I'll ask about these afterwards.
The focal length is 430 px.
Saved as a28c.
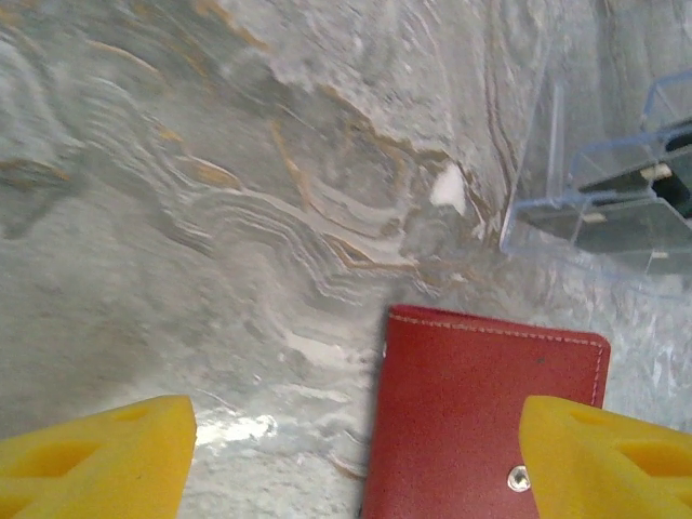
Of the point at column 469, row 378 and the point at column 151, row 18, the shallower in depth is the point at column 151, row 18.
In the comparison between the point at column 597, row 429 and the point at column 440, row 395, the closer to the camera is the point at column 597, row 429.
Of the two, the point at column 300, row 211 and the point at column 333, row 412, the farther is the point at column 333, row 412.
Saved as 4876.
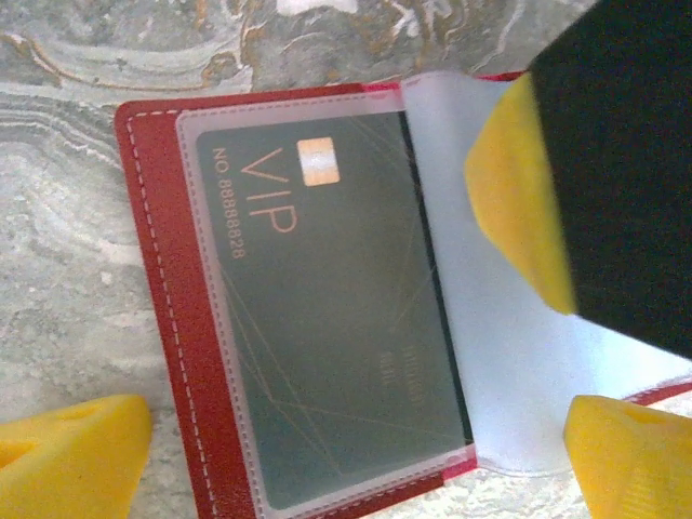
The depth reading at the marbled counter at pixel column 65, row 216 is 9.4 cm.
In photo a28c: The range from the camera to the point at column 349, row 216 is 13.6 cm.
